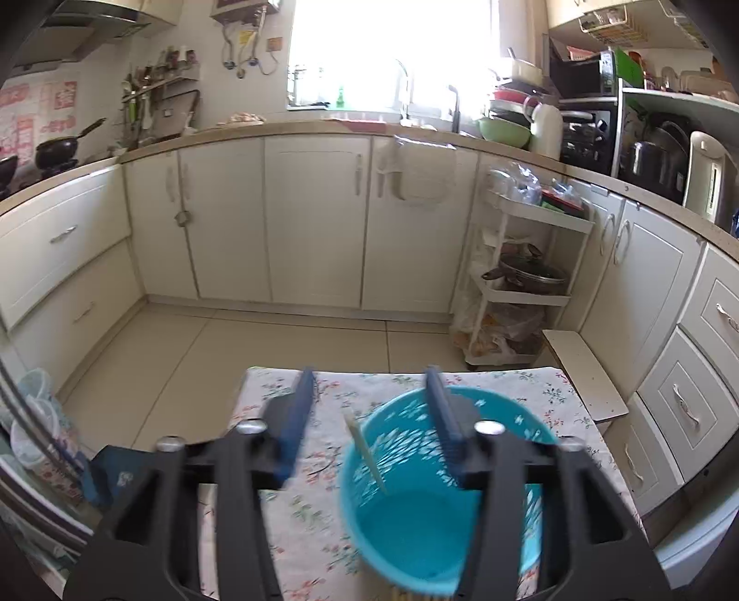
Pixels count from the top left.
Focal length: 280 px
<question>Depth estimate for the tiled floor seen at column 276, row 342, please. (in millimetres)</question>
<answer>~1038 millimetres.</answer>
<question>What's the distance from my viewpoint to the white trolley rack seen at column 527, row 296? (in millimetres)</question>
<answer>~794 millimetres.</answer>
<question>Estimate the camera's range to the low board seen at column 587, row 375. (in millimetres)</question>
<answer>~595 millimetres.</answer>
<question>Depth ordering question: the floral tablecloth seen at column 295, row 532 in front of the surface at column 345, row 350 relative to the camera? (Y/N)</question>
<answer>Y.</answer>
<question>Next: the surface at column 521, row 229 or the teal perforated basket seen at column 416, row 523, which is closer to the camera?</question>
<answer>The teal perforated basket seen at column 416, row 523.</answer>
